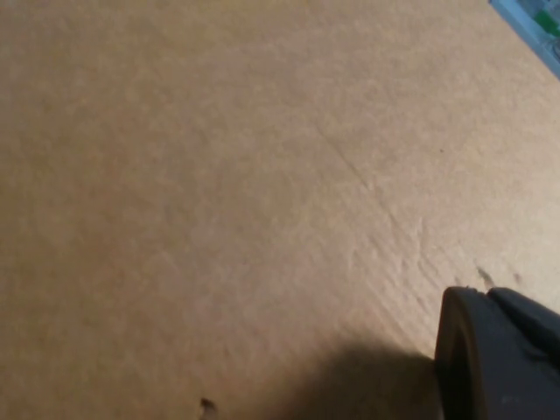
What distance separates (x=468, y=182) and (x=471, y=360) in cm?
9.2

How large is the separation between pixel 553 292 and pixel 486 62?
0.325ft

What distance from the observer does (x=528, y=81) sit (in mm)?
223

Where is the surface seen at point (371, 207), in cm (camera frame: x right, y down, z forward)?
(2.6, -0.3, 14.0)

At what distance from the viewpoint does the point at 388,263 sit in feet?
0.44

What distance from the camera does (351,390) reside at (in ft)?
0.36

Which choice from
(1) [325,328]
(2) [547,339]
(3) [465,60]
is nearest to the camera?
(2) [547,339]

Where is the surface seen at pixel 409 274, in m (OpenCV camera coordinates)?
(0.034, 0.014, 0.135)

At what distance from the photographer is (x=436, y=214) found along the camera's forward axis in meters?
0.15

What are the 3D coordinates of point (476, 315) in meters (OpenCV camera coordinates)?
(0.038, 0.018, 0.100)

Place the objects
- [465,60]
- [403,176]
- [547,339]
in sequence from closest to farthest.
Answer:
[547,339] < [403,176] < [465,60]

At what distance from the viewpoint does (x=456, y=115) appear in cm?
18.2

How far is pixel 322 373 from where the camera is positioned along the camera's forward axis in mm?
110

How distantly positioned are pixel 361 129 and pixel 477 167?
0.04 meters

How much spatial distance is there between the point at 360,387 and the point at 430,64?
0.13 meters

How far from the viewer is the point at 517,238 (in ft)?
0.54

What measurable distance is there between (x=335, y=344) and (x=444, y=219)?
0.06m

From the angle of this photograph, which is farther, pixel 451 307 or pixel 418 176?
pixel 418 176

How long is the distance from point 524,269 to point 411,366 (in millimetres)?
61

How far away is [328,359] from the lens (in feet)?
0.37

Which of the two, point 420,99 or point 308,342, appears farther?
point 420,99

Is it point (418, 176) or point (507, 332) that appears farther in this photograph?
point (418, 176)

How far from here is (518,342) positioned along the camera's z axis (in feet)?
0.29
